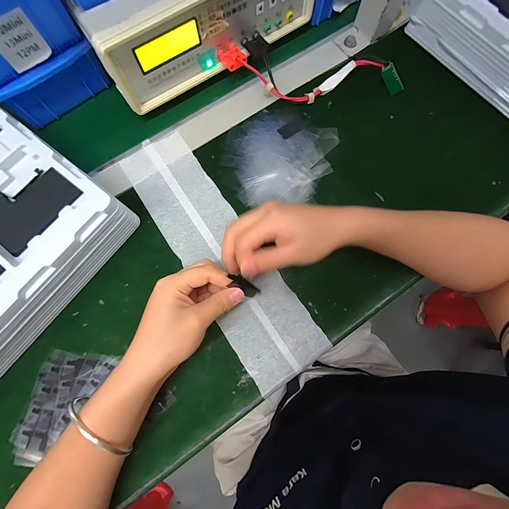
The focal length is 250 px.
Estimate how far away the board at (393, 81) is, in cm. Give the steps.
Edge pixels: (385, 65), (398, 93)
True size ≈ 4.1 cm
Apparent size = √((398 - 385)² + (93 - 65)²) = 31 px
Distance from the camera = focal length × true size / apparent size = 250 × 4.1 / 31 = 33.1 cm
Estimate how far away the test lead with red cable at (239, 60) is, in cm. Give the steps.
Edge pixels: (217, 47), (383, 68)
True size ≈ 22.5 cm
Apparent size = √((383 - 217)² + (68 - 47)²) = 167 px
Distance from the camera = focal length × true size / apparent size = 250 × 22.5 / 167 = 33.7 cm
